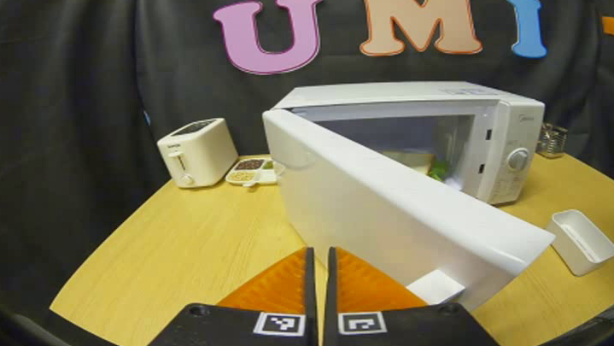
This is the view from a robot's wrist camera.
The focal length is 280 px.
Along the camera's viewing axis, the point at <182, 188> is 651 millimeters out.
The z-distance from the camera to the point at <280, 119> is 318 millimeters.
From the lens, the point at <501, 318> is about 213 millimeters away.
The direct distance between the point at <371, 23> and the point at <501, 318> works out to 728 millimeters.
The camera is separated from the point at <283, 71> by 681 millimeters.
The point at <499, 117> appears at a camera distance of 327 millimeters.
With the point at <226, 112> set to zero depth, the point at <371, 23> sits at -190 millimeters.
